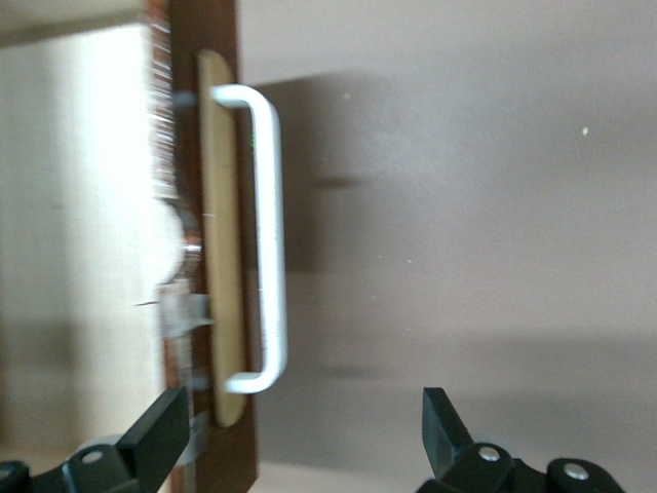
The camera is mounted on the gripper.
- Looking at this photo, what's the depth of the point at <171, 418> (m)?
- About 0.137m
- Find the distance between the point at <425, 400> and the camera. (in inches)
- About 5.6in
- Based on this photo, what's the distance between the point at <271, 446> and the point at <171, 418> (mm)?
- About 279mm
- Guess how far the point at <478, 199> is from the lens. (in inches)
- About 12.4in
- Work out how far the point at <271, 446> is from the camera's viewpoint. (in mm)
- About 383mm
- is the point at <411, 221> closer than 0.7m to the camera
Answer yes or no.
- Yes
